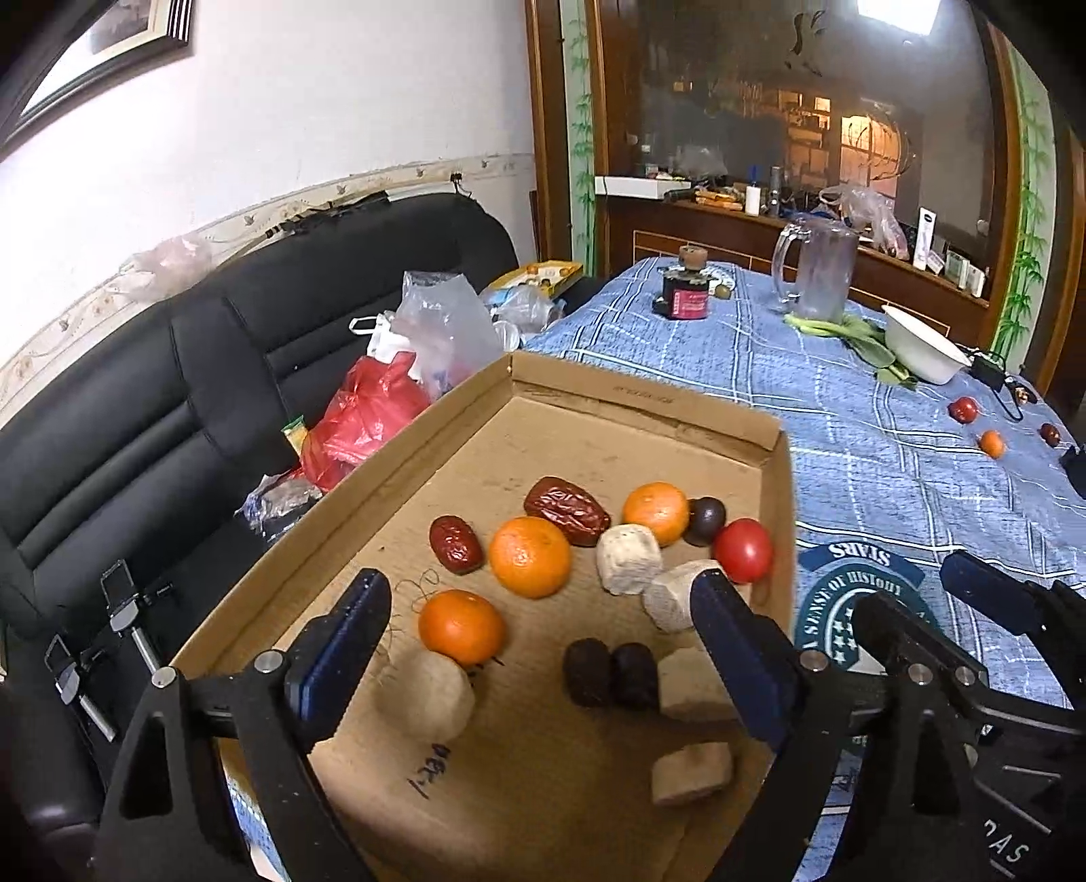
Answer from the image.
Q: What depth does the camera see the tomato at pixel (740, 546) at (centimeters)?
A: About 18.1 cm.
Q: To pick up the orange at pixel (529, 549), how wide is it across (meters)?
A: About 0.036 m, judging by the image.
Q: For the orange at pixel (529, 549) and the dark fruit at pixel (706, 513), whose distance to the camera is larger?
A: The dark fruit, I'd say.
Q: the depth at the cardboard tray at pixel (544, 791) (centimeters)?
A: 11.4 cm from the camera.
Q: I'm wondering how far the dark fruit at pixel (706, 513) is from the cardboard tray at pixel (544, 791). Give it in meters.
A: roughly 0.148 m
